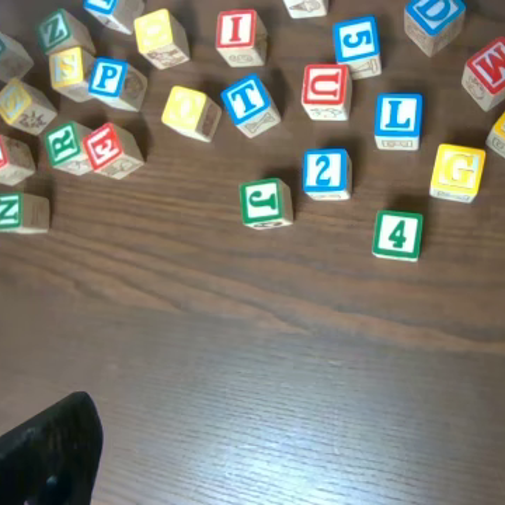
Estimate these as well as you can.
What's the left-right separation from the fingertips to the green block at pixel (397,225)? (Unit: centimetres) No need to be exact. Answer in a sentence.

The left/right gap between the gripper fingers and the green block at pixel (397,225) measures 6cm to the right.

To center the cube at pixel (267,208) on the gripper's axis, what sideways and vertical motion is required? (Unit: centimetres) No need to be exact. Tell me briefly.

You'd move 3cm to the left and 4cm down.

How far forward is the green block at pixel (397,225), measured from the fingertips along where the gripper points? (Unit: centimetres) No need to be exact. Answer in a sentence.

Looking down the gripper's axis, the fingertips are behind the green block at pixel (397,225) by 21cm.

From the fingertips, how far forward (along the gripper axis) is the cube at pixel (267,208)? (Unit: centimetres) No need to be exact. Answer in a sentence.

The approach depth from the fingertips to the cube at pixel (267,208) is about 23cm.

